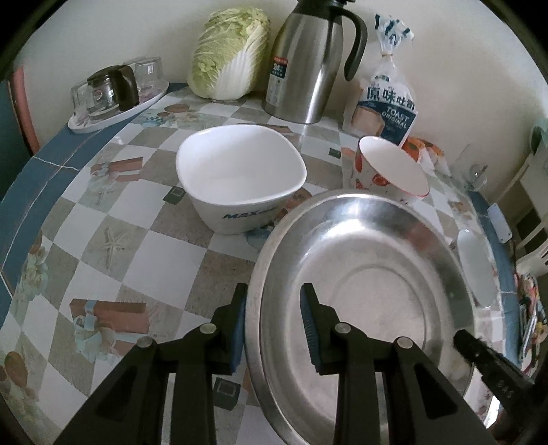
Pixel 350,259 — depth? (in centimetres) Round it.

Around 18 centimetres

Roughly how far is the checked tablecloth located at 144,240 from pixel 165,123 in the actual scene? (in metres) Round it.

Around 0.23 metres

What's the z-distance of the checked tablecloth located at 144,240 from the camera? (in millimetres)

Around 179 millimetres

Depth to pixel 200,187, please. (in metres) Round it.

Around 0.21 metres

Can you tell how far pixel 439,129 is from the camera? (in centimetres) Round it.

Around 37 centimetres

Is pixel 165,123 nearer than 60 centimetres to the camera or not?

Yes

